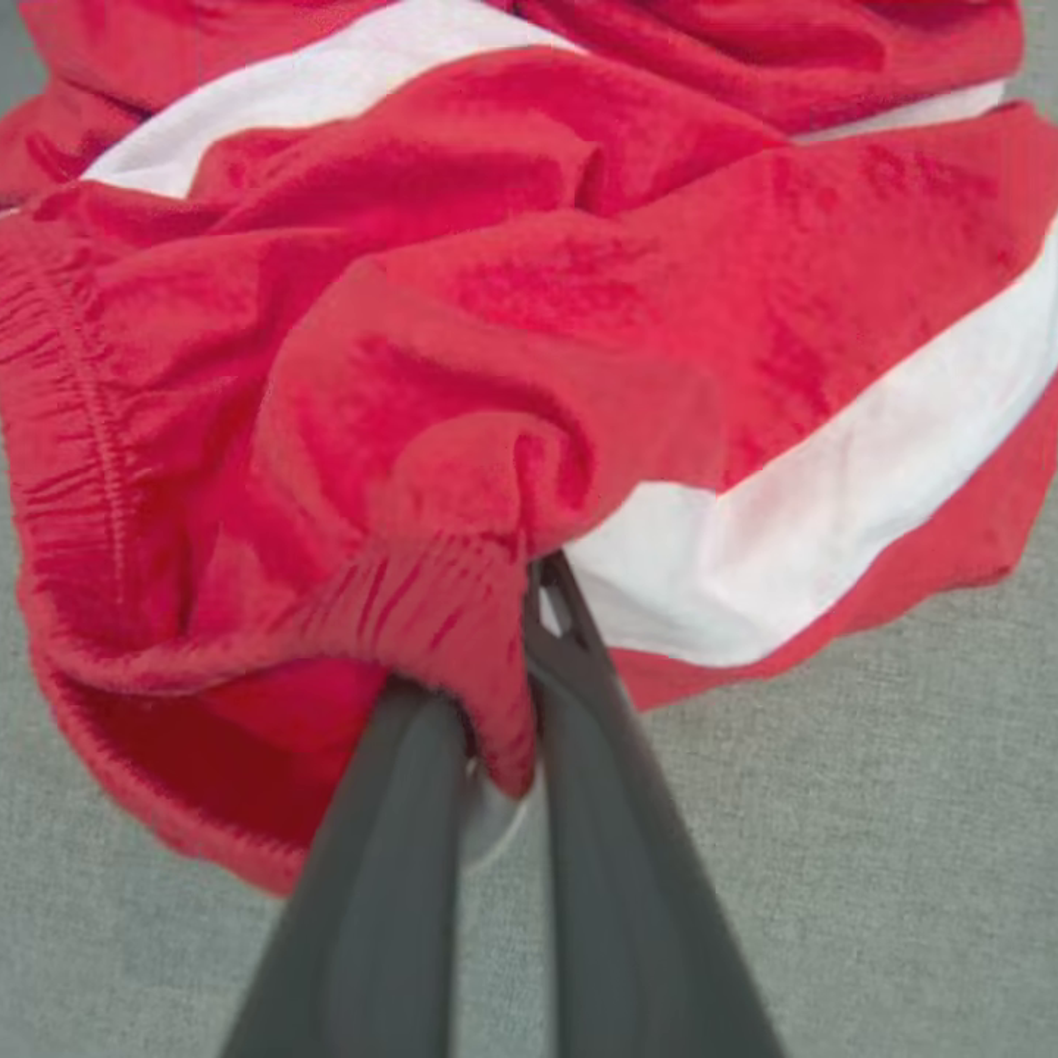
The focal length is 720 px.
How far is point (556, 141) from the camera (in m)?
0.159
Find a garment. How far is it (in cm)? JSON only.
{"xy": [463, 284], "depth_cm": 14.6}
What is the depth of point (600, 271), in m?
0.154
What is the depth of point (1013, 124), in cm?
15.6
